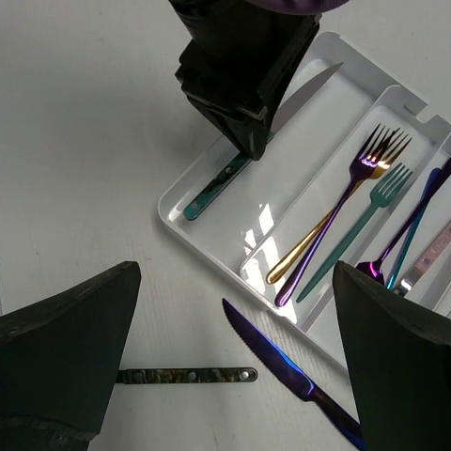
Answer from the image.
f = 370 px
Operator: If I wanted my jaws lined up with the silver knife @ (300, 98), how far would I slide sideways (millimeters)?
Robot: right: 58 millimeters
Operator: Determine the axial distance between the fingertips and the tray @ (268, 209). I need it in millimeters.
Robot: 169 millimeters
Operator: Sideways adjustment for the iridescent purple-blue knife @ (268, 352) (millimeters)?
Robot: right: 22 millimeters
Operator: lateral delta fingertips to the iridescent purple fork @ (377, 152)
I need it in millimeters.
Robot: right: 140 millimeters
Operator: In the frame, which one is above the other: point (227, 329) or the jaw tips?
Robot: the jaw tips
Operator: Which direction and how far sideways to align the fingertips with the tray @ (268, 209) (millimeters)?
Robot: right: 22 millimeters
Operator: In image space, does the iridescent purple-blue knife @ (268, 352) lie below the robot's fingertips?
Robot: yes
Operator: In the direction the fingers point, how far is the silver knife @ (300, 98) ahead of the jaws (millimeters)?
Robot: 289 millimeters
